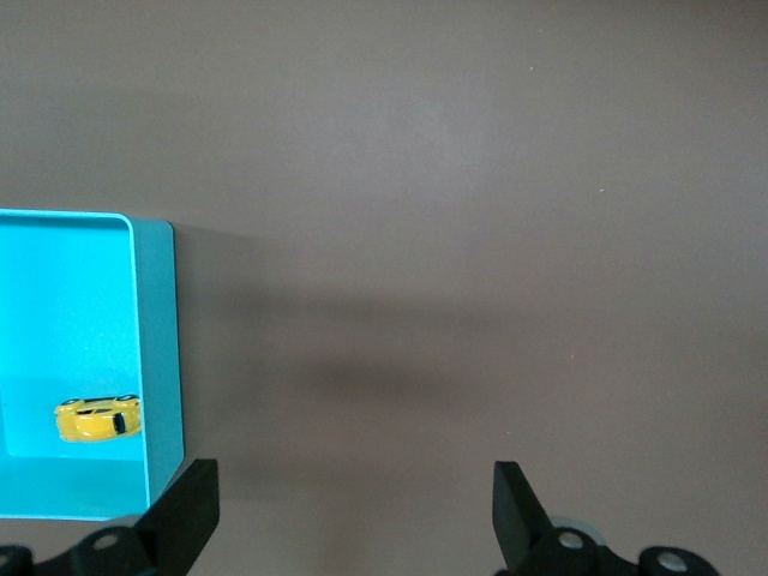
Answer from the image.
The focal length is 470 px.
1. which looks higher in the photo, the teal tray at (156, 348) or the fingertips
In the photo, the teal tray at (156, 348) appears higher than the fingertips.
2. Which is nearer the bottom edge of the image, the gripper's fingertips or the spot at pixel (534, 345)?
The gripper's fingertips are nearer the bottom of the image than the spot at pixel (534, 345).
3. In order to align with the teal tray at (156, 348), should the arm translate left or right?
Easy: left.
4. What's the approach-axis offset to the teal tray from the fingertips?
The teal tray is 32.4cm ahead.
